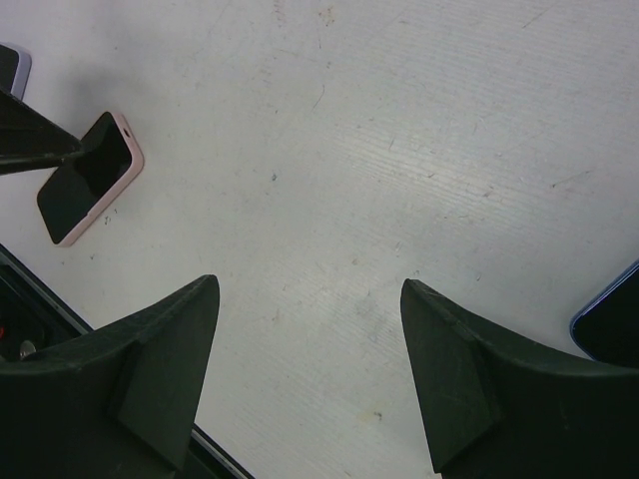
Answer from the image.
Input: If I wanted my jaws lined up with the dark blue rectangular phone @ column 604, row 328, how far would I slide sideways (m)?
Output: 0.156 right
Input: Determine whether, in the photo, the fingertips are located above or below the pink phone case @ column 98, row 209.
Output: below
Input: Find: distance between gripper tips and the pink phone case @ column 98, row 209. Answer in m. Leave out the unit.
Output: 0.325
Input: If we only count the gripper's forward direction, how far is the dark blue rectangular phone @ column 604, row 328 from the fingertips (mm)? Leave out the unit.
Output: 15
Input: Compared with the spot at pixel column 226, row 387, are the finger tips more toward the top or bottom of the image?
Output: top
